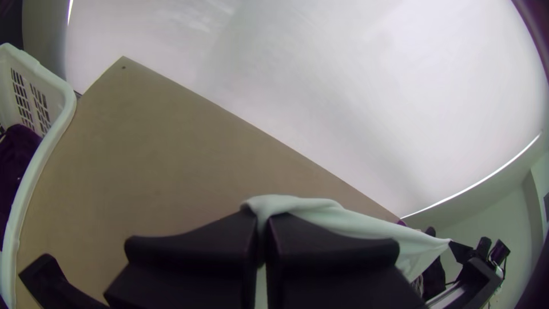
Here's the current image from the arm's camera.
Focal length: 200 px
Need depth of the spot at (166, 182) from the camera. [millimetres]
239 mm
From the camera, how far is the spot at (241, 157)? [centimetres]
33.1 cm
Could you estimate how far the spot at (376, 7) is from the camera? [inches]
9.8 in
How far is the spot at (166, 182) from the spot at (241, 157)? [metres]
0.134 m
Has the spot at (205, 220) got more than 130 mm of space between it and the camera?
yes
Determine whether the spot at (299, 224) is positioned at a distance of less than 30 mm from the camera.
no
